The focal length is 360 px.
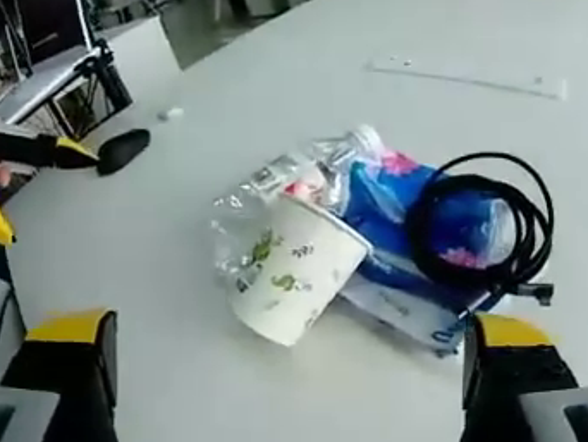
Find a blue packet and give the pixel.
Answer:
(399, 224)

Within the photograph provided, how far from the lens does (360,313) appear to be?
0.244 meters

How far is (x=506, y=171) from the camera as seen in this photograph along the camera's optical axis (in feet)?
0.946

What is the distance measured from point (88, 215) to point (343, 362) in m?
0.371

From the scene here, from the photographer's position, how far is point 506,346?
0.083 metres

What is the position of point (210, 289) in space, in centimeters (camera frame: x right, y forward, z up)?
(-6.8, 29.3, -5.8)

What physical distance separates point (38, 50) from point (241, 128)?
58.4 cm

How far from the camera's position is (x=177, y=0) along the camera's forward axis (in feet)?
13.824

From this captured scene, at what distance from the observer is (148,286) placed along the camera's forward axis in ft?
1.021

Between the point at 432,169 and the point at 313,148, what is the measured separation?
0.336 ft

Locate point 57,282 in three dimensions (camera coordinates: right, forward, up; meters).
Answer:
(-0.263, 0.343, -0.081)

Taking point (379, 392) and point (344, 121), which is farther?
point (344, 121)

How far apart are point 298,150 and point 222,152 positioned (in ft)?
0.577

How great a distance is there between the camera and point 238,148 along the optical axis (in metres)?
0.434

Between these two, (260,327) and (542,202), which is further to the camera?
(542,202)

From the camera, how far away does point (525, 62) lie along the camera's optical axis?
0.404 metres

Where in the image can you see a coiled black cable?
[485, 227]

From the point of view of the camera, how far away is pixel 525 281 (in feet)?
0.599

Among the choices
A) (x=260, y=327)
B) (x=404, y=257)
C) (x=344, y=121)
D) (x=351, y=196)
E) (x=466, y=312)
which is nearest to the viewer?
(x=466, y=312)
